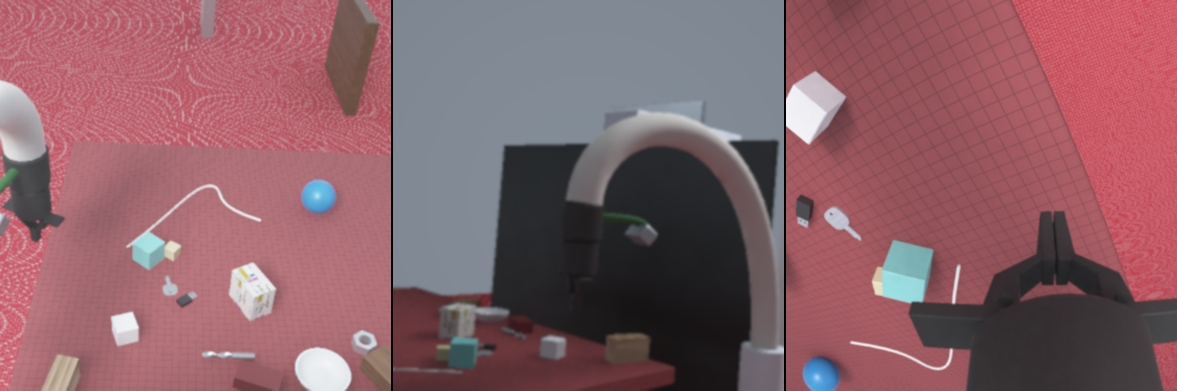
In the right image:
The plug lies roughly 25.5 cm from the fingertips.
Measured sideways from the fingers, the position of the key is 18.9 cm left.
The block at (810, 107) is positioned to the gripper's left.
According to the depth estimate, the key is 29.4 cm from the camera.
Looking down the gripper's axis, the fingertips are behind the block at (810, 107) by 7.8 cm.
